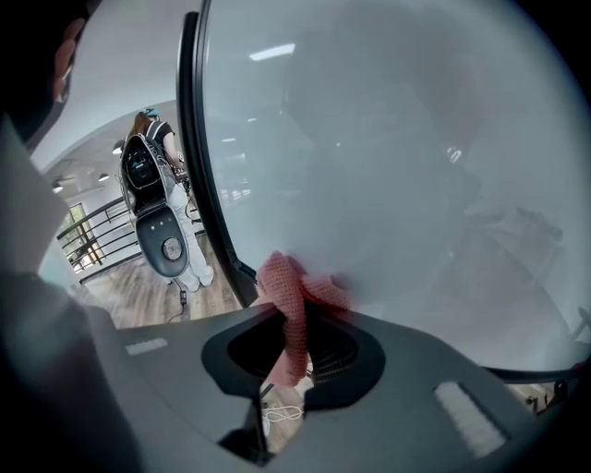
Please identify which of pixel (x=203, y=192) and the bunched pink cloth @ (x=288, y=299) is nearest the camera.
the bunched pink cloth @ (x=288, y=299)

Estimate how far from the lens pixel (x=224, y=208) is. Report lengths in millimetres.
around 140 mm

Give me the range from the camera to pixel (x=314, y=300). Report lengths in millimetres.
around 93 mm

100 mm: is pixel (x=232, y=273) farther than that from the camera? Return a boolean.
true

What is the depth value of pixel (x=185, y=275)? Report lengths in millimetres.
around 1011 mm

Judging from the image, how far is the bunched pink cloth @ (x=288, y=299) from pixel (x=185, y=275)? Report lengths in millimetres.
around 1391 mm

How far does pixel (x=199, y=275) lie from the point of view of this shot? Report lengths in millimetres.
around 1088 mm

